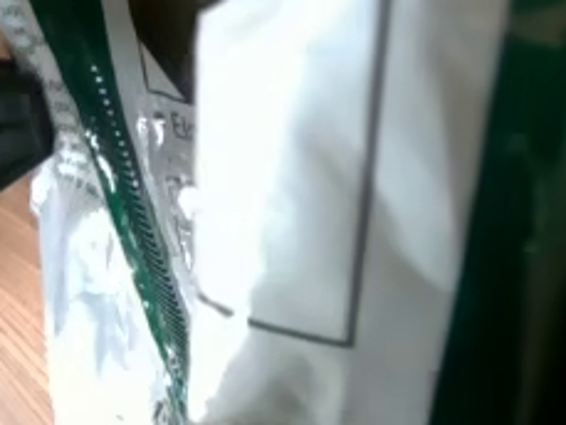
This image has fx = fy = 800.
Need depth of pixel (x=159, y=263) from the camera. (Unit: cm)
12.8 centimetres.
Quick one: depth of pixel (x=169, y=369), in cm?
13.6 centimetres.
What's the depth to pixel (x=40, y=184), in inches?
6.1 inches.
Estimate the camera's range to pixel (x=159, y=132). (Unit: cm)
11.4 centimetres.
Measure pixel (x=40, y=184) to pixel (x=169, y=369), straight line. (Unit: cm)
4.5 centimetres.
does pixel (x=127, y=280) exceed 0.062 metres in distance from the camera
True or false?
True.
